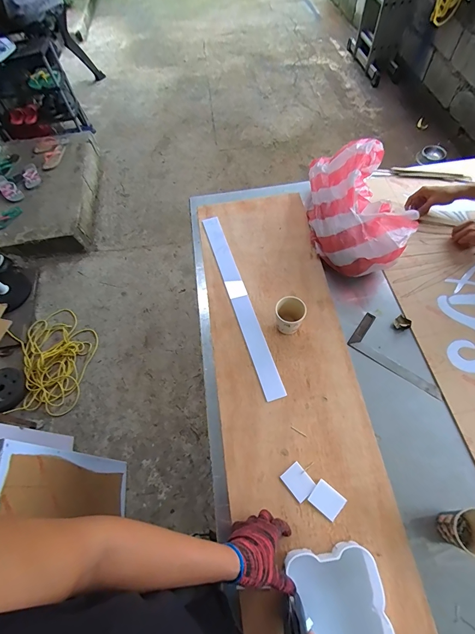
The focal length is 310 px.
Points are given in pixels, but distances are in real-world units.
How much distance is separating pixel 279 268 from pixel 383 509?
0.627 m

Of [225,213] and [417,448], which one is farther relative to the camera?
[225,213]

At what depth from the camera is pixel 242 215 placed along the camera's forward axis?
3.345 ft

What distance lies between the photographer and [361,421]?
0.707m

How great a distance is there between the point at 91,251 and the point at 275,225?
4.324 feet

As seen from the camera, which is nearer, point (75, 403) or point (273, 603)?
point (273, 603)

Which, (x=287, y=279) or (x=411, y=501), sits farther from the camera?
(x=287, y=279)

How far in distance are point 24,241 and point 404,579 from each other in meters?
2.145

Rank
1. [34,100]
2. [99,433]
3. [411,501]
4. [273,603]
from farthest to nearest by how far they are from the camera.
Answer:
[34,100], [99,433], [411,501], [273,603]

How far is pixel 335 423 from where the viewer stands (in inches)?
28.21

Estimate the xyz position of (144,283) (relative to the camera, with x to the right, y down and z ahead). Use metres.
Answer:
(-0.528, -0.192, 1.798)

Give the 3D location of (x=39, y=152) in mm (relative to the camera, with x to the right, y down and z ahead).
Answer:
(-1255, -1041, 1991)

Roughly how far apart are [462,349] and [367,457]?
0.387m

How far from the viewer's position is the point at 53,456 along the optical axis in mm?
913

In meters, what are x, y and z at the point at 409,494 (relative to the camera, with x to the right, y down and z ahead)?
(0.360, 0.372, 0.661)

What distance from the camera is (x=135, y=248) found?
1916mm

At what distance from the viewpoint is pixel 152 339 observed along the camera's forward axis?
5.489 feet

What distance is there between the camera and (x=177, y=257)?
1.930 meters

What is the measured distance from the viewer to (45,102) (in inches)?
83.74

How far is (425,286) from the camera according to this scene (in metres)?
0.893

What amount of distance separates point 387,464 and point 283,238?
2.170 feet

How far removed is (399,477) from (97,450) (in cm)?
128.0

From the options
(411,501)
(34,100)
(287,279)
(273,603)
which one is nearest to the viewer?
(273,603)
